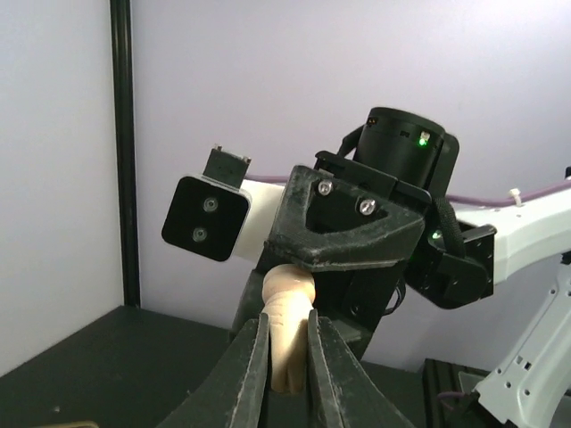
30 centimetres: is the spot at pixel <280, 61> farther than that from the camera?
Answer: yes
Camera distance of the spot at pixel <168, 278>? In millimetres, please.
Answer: ~882 millimetres
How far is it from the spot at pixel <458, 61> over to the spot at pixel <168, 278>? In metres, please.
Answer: ~0.789 metres
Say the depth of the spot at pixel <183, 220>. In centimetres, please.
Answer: ~19.4 centimetres
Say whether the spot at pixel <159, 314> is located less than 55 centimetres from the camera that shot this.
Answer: no
